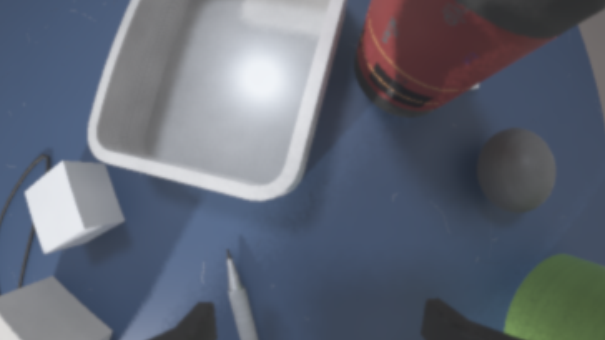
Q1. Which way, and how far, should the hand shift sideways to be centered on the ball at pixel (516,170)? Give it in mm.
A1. right by 82 mm

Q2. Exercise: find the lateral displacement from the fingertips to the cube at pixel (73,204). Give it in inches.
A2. left by 4.3 in

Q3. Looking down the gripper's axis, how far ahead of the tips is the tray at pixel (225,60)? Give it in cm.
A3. 6.1 cm

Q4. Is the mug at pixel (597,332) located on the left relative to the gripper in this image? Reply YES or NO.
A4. NO

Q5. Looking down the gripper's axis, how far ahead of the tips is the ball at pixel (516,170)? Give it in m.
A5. 0.017 m

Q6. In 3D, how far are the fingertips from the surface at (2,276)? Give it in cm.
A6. 25.0 cm

